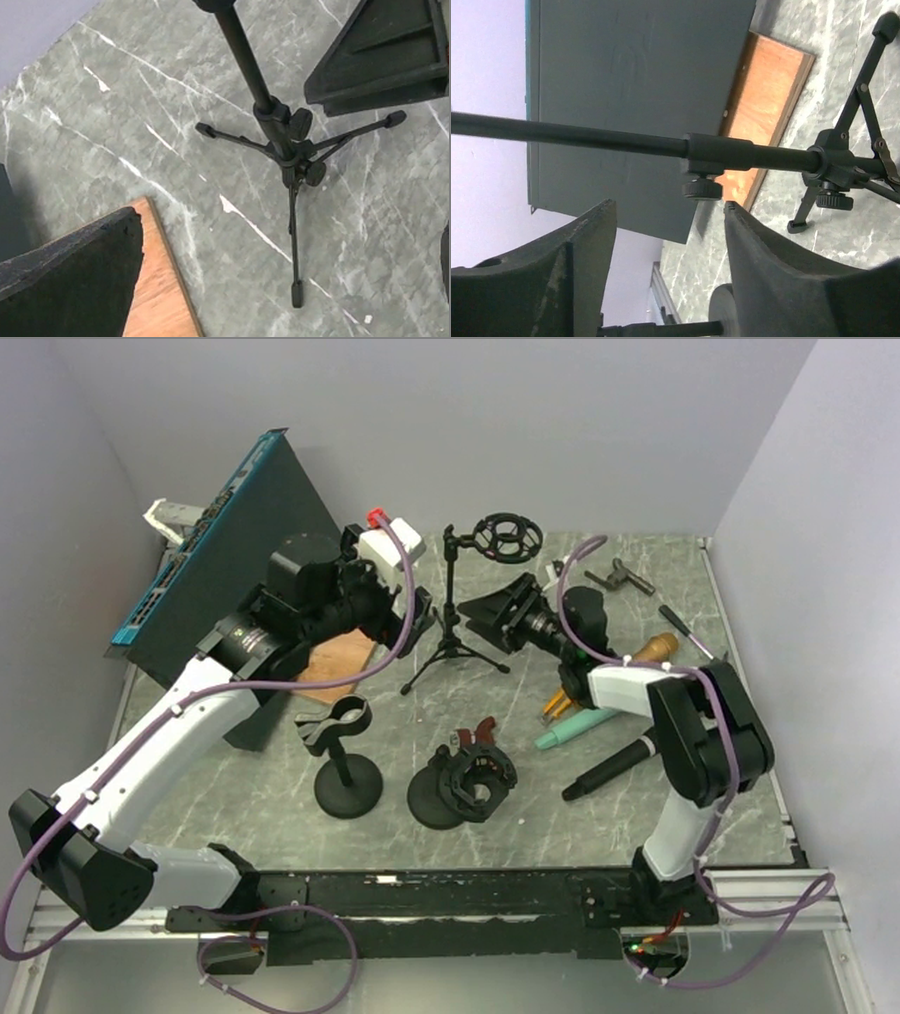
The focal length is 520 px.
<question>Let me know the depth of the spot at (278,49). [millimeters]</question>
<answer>529</answer>
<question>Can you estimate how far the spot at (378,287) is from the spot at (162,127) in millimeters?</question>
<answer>263</answer>
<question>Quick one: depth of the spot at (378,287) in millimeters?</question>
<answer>427</answer>
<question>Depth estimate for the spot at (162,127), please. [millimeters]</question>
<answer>535</answer>
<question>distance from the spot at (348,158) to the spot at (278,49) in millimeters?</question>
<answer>141</answer>
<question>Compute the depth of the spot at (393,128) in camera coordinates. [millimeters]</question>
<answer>468</answer>
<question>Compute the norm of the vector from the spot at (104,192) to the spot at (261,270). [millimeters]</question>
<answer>175</answer>
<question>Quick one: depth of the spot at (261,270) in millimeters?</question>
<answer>460</answer>
